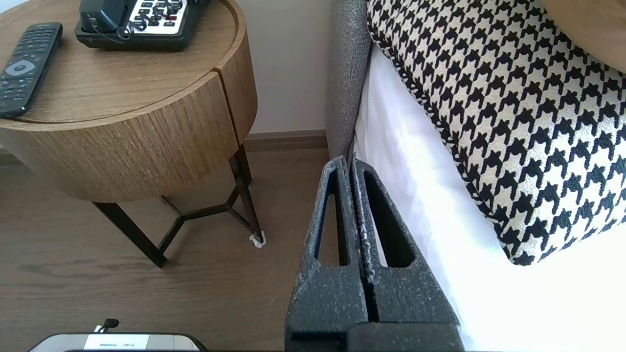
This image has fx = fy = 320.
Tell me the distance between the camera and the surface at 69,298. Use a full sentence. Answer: The scene depth at the surface at 69,298 is 81.4cm.
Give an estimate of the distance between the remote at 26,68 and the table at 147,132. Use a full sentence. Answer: The distance of the remote at 26,68 from the table at 147,132 is about 18.7cm.
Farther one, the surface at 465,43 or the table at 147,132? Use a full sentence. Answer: Comparing the surface at 465,43 with the table at 147,132, the object at greater depth is the table at 147,132.
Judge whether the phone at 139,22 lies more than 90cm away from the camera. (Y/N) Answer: N
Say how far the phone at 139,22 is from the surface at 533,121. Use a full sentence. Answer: The actual distance between the phone at 139,22 and the surface at 533,121 is close to 48.3cm.
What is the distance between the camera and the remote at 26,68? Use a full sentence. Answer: The remote at 26,68 has a depth from the camera of 39.8cm.
